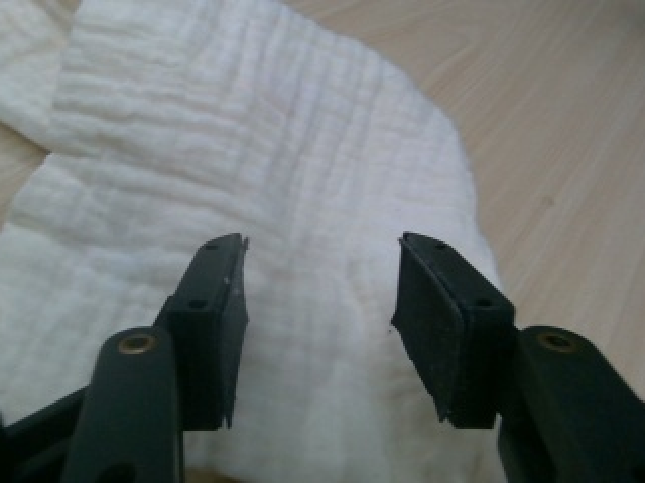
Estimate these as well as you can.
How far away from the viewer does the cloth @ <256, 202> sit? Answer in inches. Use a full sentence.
The estimated depth of the cloth @ <256, 202> from the camera is 5.1 in.
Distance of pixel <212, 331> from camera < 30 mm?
No
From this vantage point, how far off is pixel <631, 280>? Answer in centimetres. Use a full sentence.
Relative to the camera, pixel <631, 280> sits at a depth of 18.7 cm.
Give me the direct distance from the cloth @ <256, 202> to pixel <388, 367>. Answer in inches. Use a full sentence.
The segment joining the cloth @ <256, 202> and pixel <388, 367> has a length of 2.4 in.
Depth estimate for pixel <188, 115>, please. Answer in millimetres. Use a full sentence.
Pixel <188, 115> sits 127 mm from the camera.
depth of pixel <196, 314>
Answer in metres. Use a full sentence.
The distance from the camera to pixel <196, 314> is 0.070 m.
